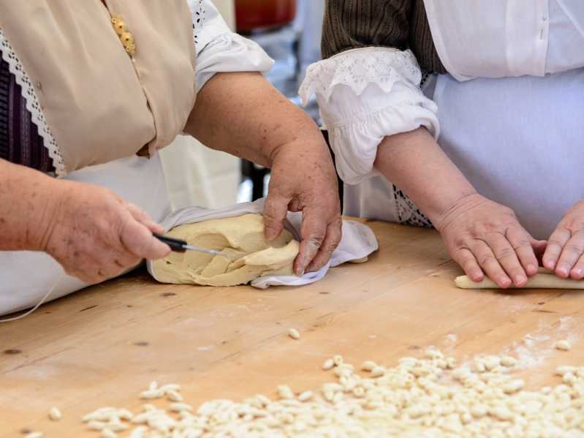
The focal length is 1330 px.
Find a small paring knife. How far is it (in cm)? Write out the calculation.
Position in the image: (186, 246)
Endpoints: (154, 236), (230, 257)
Span in pixels = sqrt((230 - 154)^2 + (257 - 236)^2) = 79 px
True span: about 9.3 cm
Distance from the camera = focal length * true span / span in pixels = 1330 * 9.3 / 79 = 156.6 cm
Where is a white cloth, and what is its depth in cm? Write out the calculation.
Position in the image: (343, 254)
Endpoints: (164, 221), (376, 249)
Span in pixels = sqrt((376 - 164)^2 + (249 - 221)^2) = 214 px
True span: about 31.4 cm
Distance from the camera = focal length * true span / span in pixels = 1330 * 31.4 / 214 = 195.1 cm
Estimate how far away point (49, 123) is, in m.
1.677
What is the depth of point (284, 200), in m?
1.888
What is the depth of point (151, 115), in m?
1.779
